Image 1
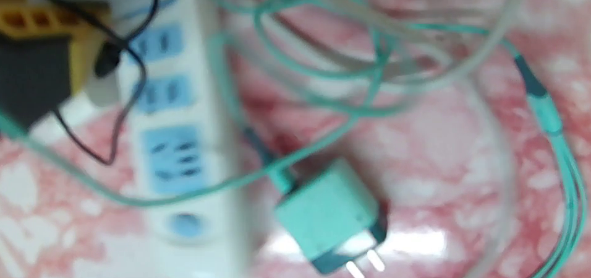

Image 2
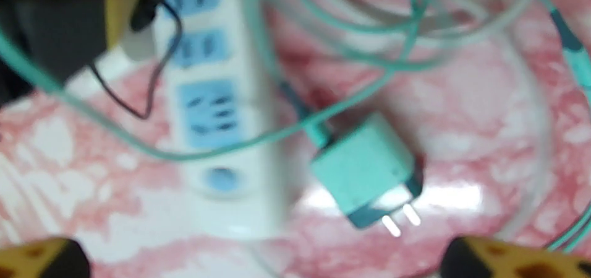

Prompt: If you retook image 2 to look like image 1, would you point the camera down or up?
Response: up

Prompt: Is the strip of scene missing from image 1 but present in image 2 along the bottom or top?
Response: bottom

